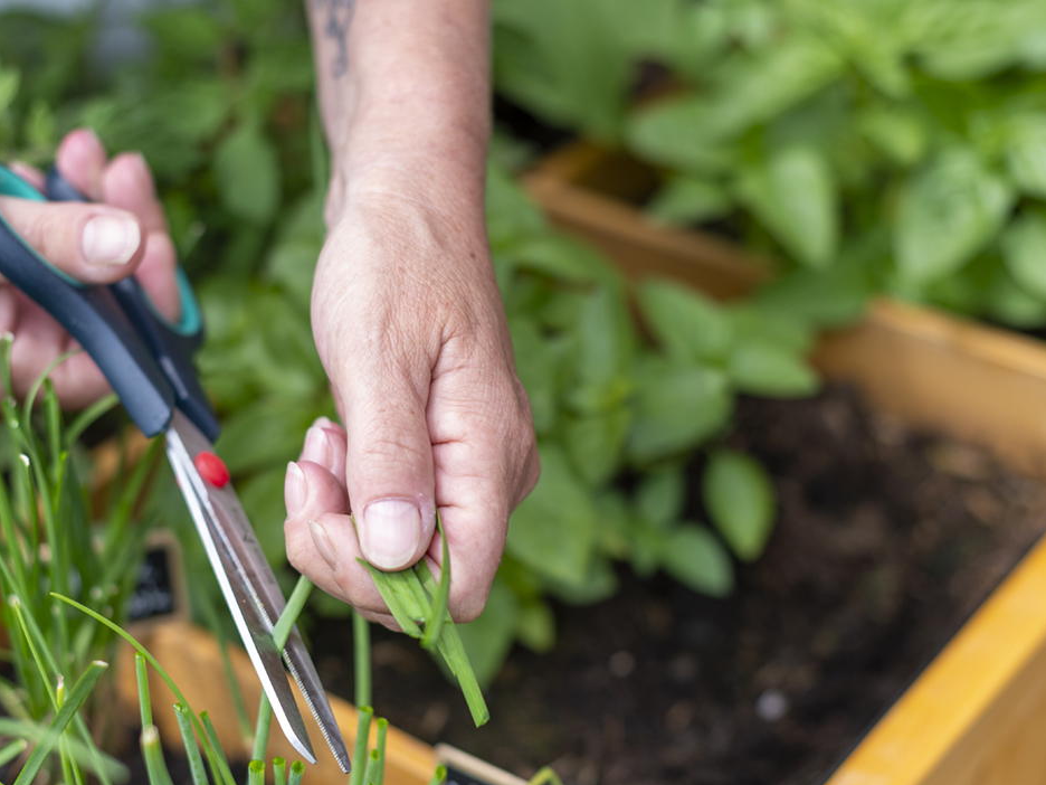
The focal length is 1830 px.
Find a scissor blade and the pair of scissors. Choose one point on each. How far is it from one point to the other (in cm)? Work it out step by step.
Scissor blade: at (254, 595), depth ≈ 48.9 cm
Pair of scissors: at (154, 413), depth ≈ 52.5 cm
Gap in the image plane ≈ 6.0 cm
Depth gap = 52.5 - 48.9 = 3.6 cm
Total distance = √(gap in the image plane² + depth gap²) = √(6.0² + 3.6²) = 7.0 cm
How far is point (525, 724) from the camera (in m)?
0.70
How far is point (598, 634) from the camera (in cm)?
74.6
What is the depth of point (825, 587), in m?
0.77
